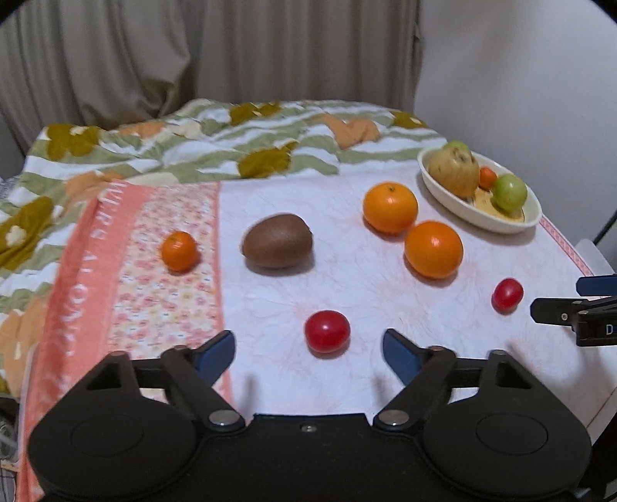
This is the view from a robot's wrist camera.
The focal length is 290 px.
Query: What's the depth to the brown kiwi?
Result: 241mm.
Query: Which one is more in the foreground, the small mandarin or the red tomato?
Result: The red tomato.
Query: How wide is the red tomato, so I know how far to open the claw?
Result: 32mm.
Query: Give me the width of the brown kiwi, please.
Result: 61mm.
